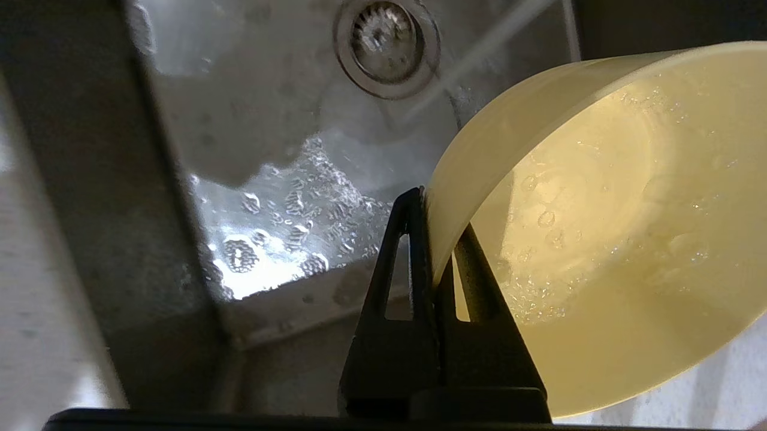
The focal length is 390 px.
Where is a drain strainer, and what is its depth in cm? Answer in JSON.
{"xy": [384, 30], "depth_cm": 41.3}
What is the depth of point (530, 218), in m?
0.160
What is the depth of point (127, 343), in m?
0.199
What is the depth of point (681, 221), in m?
0.149
